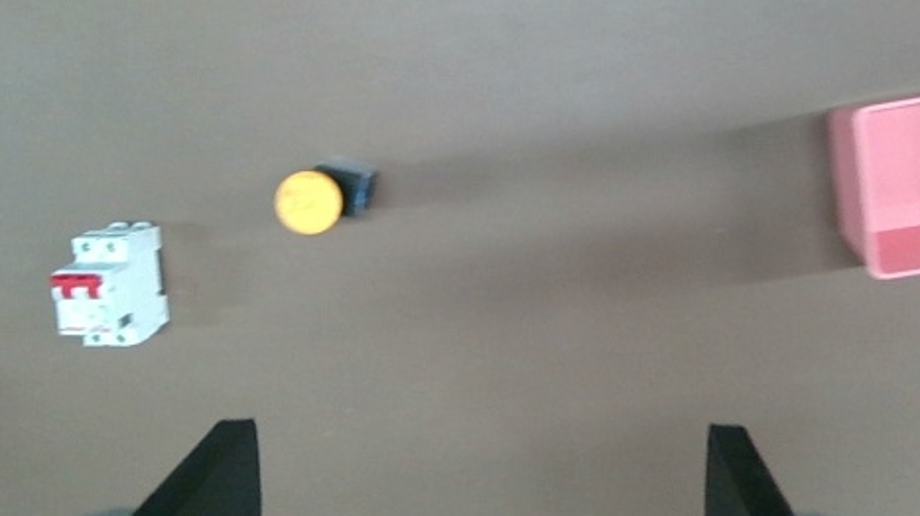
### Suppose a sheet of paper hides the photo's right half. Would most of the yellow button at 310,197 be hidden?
no

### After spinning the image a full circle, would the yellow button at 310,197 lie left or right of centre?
left

